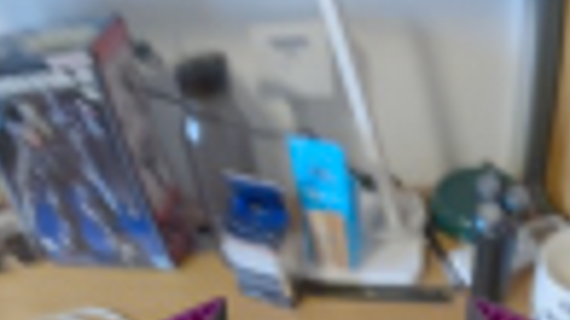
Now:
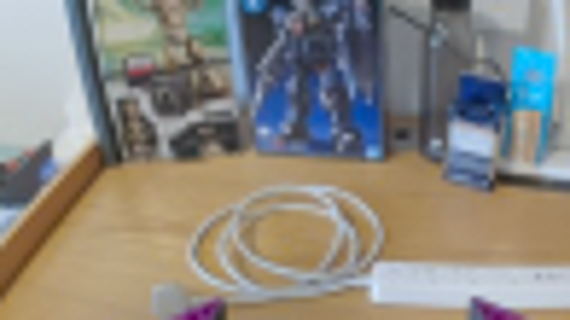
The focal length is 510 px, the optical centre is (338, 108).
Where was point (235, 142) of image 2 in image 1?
[28, 254]
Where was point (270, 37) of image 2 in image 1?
[15, 152]
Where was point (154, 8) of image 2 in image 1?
out of view
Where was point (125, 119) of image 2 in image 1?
out of view
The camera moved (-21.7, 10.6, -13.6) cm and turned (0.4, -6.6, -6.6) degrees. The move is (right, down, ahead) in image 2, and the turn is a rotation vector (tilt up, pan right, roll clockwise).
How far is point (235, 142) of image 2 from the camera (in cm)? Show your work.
Same point in image 1: (28, 254)
Lens distortion: too large to triangulate
Depth ≈ 76.1 cm
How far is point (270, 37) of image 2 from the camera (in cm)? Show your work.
Same point in image 1: (15, 152)
Lens distortion: too large to triangulate
Depth ≈ 65.8 cm
